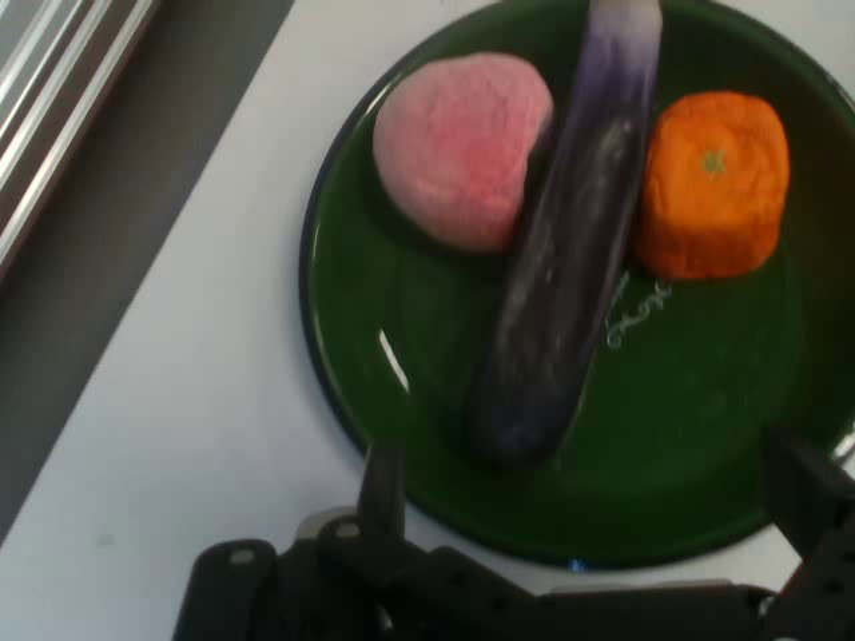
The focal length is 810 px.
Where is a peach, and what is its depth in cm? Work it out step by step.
Position in the image: (461, 148)
Edge pixels: (424, 230), (490, 52)
Size in the image = sqrt((490 - 424)**2 + (230 - 52)**2) = 190 px
Real size ~ 7.0 cm
Distance from the camera = focal length * real size / size in the image = 810 * 7.0 / 190 = 29.8 cm
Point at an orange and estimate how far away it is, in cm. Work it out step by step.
Position in the image: (708, 180)
Edge pixels: (700, 277), (733, 91)
Size in the image = sqrt((733 - 700)**2 + (277 - 91)**2) = 189 px
Real size ~ 6.8 cm
Distance from the camera = focal length * real size / size in the image = 810 * 6.8 / 189 = 29.1 cm
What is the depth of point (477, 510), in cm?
29.3
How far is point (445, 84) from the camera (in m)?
0.29
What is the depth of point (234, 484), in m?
0.33
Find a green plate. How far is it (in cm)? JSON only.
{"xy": [428, 347], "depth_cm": 33.1}
